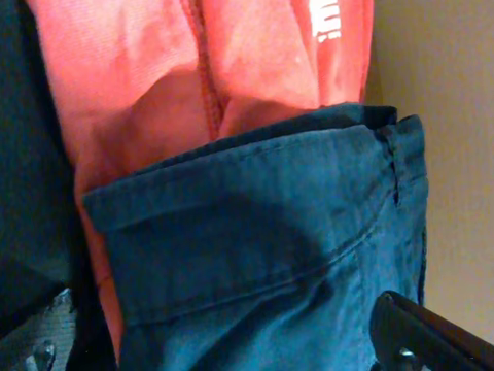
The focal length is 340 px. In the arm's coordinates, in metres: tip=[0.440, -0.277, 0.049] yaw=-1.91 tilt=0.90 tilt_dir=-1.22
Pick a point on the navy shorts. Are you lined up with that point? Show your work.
Navy shorts: pixel (278, 237)
Spot straight below the gripper: (222, 307)
Gap right in the image ≈ 0.011 m
Gap up in the image ≈ 0.020 m
Image right, in the arm's axes = (cos(yaw), sin(yaw)) = (cos(-1.91), sin(-1.91)) = (-0.333, -0.943)
Image up, in the arm's axes = (-sin(yaw), cos(yaw)) = (0.943, -0.333)
Move = gap right × image right + gap up × image up = 0.011 × (-0.333, -0.943) + 0.020 × (0.943, -0.333) = (0.015, -0.017) m
New position = tip + move = (0.440, -0.277) + (0.015, -0.017) = (0.455, -0.294) m
Length of the move = √(0.015² + (-0.017)²) = 0.023 m
Lined up (within 0.02 m)? 0.023 ≥ 0.02, so no
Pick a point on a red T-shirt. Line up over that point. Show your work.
Red T-shirt: pixel (207, 94)
Spot straight below the gripper: (222, 307)
Gap right in the image ≈ 0.001 m
Gap up in the image ≈ 0.065 m
Image right, in the arm's axes = (cos(yaw), sin(yaw)) = (cos(-1.91), sin(-1.91)) = (-0.333, -0.943)
Image up, in the arm's axes = (-sin(yaw), cos(yaw)) = (0.943, -0.333)
Move = gap right × image right + gap up × image up = 0.001 × (-0.333, -0.943) + 0.065 × (0.943, -0.333) = (0.061, -0.023) m
New position = tip + move = (0.440, -0.277) + (0.061, -0.023) = (0.501, -0.300) m
Length of the move = √(0.061² + (-0.023)²) = 0.065 m
Lined up to begin with (within 0.02 m)? 0.065 ≥ 0.02, so no
